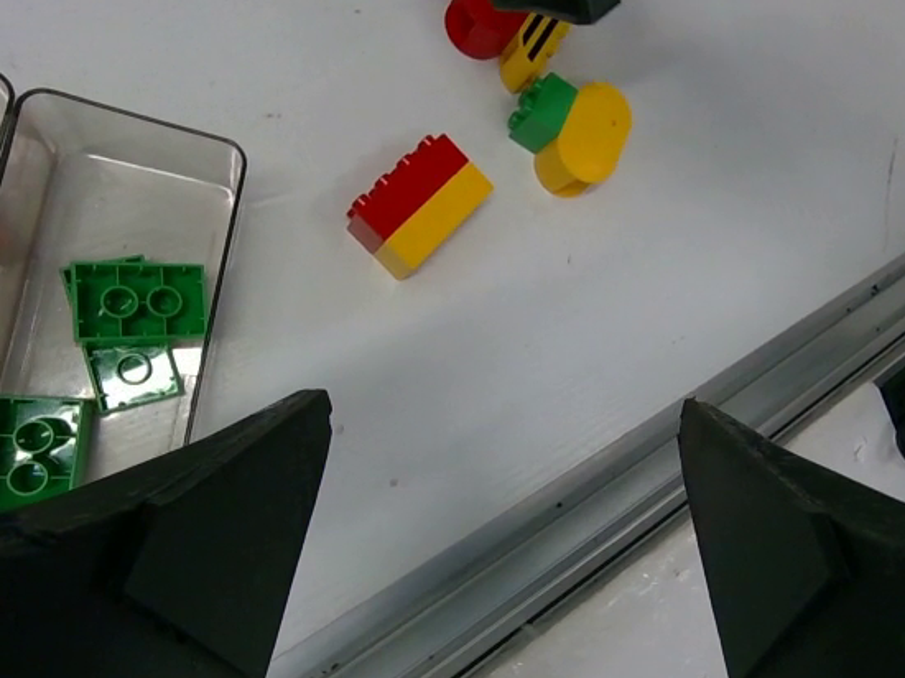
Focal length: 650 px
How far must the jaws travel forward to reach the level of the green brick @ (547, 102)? 243 millimetres
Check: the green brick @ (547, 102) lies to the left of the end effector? nope
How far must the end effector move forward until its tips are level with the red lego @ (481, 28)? 266 millimetres
